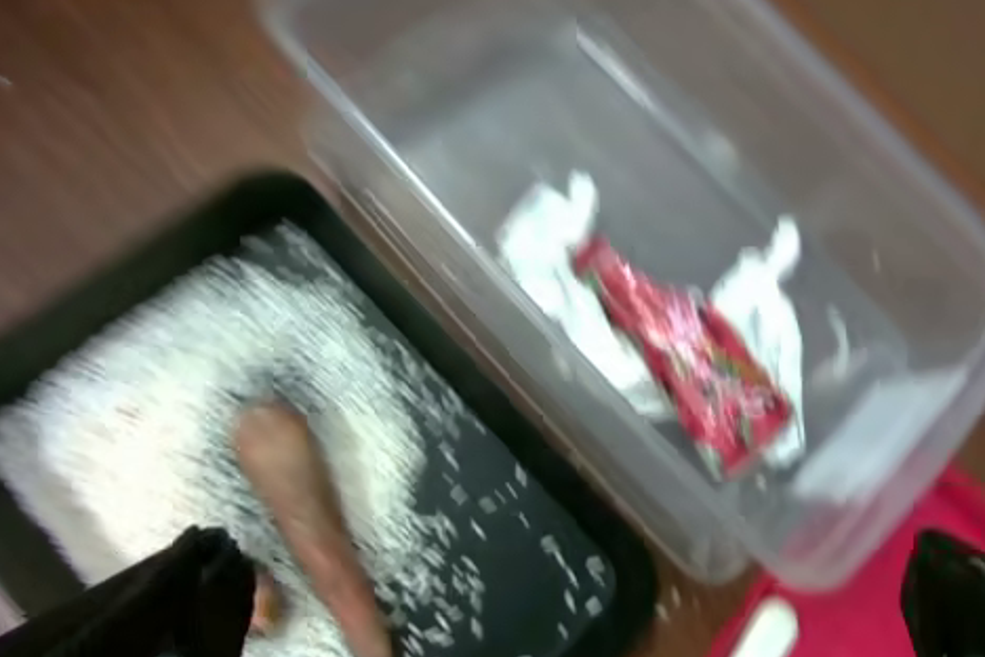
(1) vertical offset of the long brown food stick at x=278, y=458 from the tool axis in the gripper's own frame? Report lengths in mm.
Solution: down: 101mm
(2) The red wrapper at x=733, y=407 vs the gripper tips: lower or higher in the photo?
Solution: higher
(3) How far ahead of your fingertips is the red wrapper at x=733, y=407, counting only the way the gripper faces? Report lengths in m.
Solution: 0.212m
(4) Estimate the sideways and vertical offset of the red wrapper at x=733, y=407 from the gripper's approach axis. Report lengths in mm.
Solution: right: 77mm / down: 110mm
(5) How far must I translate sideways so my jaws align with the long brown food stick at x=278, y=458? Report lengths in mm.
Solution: left: 124mm
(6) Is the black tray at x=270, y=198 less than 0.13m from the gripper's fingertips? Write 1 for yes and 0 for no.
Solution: 0
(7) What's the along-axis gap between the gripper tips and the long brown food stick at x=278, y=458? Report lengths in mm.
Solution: 159mm
